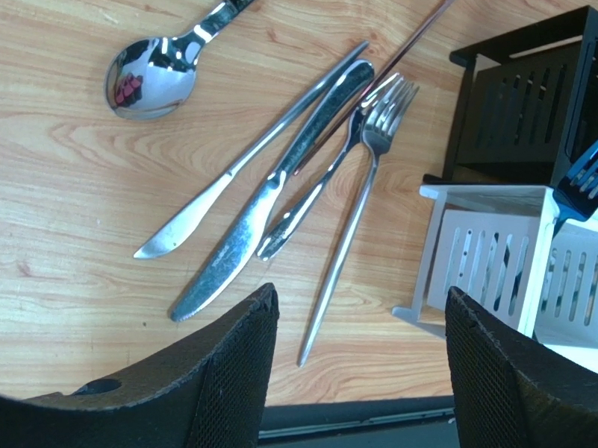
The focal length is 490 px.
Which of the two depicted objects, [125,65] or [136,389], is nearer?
[136,389]

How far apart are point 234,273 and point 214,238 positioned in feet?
0.087

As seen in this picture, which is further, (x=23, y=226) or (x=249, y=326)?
(x=23, y=226)

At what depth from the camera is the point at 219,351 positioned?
0.308ft

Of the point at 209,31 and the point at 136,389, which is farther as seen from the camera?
the point at 209,31

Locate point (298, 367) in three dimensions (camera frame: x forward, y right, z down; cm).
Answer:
(36.1, 0.0, 10.7)

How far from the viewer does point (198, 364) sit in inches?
3.47

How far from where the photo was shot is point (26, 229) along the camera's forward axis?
294mm

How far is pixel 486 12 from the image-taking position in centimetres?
39.2

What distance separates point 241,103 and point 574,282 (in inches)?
10.42

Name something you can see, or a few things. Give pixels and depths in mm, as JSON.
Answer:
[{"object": "spoon", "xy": [145, 75], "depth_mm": 274}]

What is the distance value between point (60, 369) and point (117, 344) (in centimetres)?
3.3

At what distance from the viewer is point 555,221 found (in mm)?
266

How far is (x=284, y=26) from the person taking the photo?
13.19 inches

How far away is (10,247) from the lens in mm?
293

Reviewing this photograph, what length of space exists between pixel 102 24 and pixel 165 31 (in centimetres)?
3.4

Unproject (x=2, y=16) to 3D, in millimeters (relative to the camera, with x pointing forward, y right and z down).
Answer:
(282, -156, -111)

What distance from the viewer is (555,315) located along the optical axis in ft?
1.094
